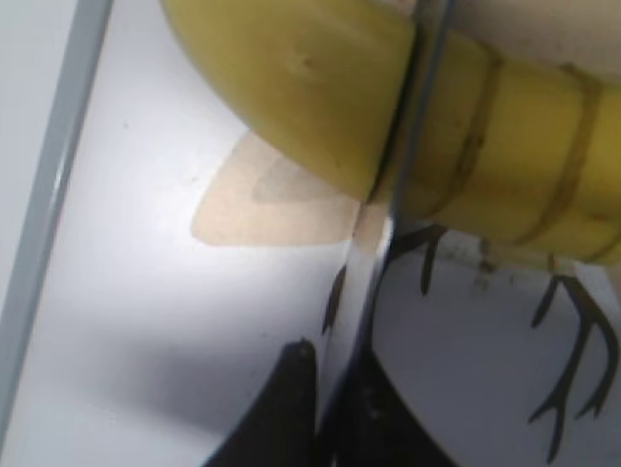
The depth at the point at (294, 319) is 14.5 centimeters.
The nearer to the camera, of the point at (375, 150) and the point at (183, 141), is the point at (375, 150).
Straight-line distance, the point at (183, 141) to the point at (117, 320): 4.6 centimeters.
The distance from the camera to the point at (117, 320) comes out to 14.8 centimeters.
The straight-line distance between the point at (379, 377) and the point at (571, 299) is 6.2 centimeters.
Looking through the camera, the point at (571, 299) is about 14.1 centimeters away.
